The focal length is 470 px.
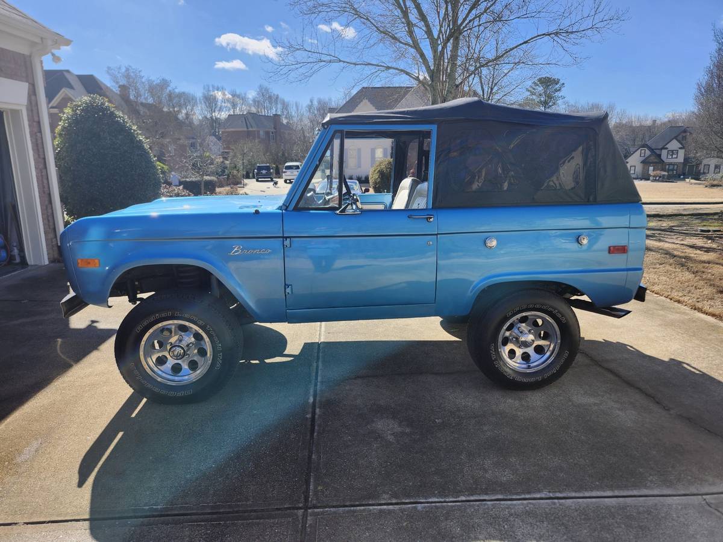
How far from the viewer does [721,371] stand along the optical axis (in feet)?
14.3

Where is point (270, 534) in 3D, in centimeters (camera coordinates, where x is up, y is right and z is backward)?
(-140, -48, -251)

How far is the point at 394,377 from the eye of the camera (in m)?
4.34

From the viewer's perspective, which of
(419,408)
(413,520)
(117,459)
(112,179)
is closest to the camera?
(413,520)

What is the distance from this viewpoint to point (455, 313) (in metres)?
4.03

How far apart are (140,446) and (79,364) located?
6.02ft

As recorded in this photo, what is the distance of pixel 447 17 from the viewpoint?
43.7 ft

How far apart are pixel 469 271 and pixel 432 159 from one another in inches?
37.6

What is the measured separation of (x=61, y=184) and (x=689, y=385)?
11.5 metres

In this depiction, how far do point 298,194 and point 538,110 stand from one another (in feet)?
7.17

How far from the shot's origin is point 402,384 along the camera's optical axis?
13.8ft

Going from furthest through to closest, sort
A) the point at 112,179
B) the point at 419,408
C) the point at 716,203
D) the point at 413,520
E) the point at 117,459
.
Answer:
1. the point at 716,203
2. the point at 112,179
3. the point at 419,408
4. the point at 117,459
5. the point at 413,520

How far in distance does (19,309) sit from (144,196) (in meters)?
4.92

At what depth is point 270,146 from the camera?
5953cm

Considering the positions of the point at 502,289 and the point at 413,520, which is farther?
the point at 502,289

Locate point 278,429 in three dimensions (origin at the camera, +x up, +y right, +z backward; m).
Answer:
(-1.17, -0.61, -3.50)

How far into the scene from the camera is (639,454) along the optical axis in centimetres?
318

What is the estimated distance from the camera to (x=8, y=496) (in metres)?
2.86

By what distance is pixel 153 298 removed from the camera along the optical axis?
3.80m

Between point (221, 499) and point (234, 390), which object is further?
point (234, 390)

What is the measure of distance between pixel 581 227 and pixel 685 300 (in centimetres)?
368

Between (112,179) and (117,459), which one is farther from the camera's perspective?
(112,179)

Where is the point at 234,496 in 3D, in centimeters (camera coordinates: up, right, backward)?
(-134, -75, -281)
